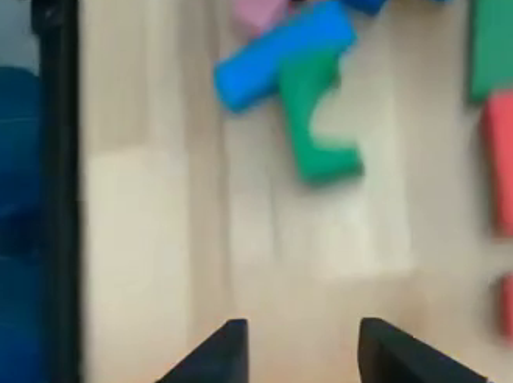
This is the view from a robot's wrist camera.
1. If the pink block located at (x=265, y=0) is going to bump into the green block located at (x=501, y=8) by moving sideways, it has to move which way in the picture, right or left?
right
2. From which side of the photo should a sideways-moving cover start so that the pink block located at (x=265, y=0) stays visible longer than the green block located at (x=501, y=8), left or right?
right
